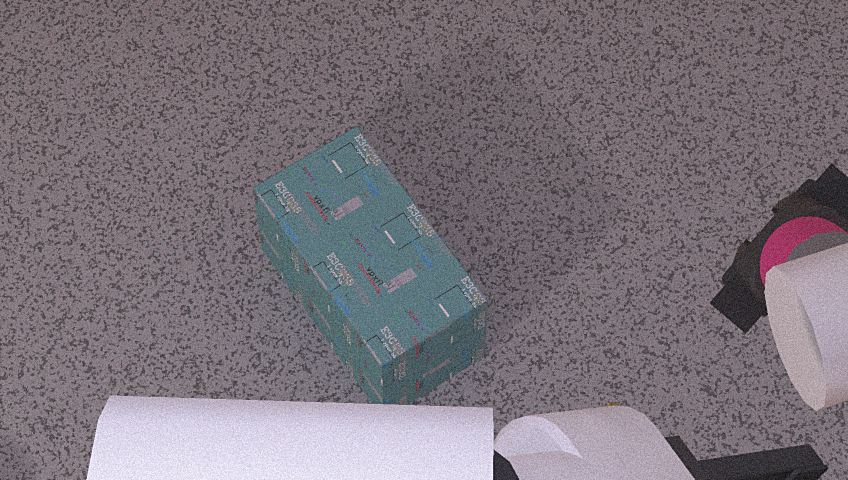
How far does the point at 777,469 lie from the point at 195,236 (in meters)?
0.532

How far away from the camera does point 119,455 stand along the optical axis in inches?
27.93

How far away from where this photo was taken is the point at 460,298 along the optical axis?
128.6cm

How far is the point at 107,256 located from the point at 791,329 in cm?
50.5

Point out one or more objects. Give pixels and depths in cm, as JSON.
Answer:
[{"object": "box", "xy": [371, 270], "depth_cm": 129.3}]

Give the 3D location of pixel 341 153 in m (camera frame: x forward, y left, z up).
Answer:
(1.323, 0.045, 0.047)

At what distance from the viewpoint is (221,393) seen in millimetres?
1349

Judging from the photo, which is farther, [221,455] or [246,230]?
[246,230]

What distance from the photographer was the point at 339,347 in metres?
1.342

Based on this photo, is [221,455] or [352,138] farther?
[352,138]

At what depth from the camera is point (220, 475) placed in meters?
0.704

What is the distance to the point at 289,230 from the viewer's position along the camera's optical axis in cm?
130.3

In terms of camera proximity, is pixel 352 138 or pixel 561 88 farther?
pixel 561 88

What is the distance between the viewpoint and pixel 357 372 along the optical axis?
4.380 feet

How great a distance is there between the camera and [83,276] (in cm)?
137.9

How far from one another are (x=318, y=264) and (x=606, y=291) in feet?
0.592

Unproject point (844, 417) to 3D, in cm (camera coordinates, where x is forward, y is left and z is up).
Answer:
(134.3, -23.4, -9.9)

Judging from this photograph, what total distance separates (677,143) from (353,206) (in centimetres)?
21.9
